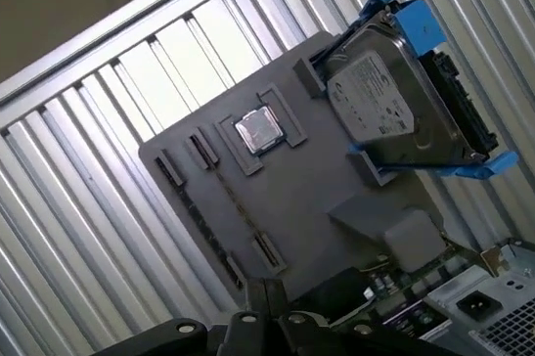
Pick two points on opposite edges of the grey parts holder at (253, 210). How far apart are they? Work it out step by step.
Physical span ≈ 16.6 cm
Endpoints: (196, 241), (350, 143)
Apparent span = √((350 - 196)² + (241 - 143)²) = 183 px
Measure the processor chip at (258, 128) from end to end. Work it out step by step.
Physical span ≈ 3.5 cm
Endpoints: (250, 113), (269, 148)
Apparent span = √((269 - 250)² + (148 - 113)²) = 40 px
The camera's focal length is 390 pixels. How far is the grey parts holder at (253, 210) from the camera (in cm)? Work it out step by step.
Depth = focal length × physical span / apparent span = 390 × 16.6 / 183 = 35.4 cm
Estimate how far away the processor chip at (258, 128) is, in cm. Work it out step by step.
Depth = focal length × physical span / apparent span = 390 × 3.5 / 40 = 34.1 cm
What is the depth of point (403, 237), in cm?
21.9
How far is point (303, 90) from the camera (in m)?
0.348
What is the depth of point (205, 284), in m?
0.359
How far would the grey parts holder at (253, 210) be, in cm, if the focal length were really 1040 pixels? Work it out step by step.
Depth = focal length × physical span / apparent span = 1040 × 16.6 / 183 = 94.3 cm
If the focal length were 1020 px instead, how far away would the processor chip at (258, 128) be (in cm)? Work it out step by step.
Depth = focal length × physical span / apparent span = 1020 × 3.5 / 40 = 89.2 cm
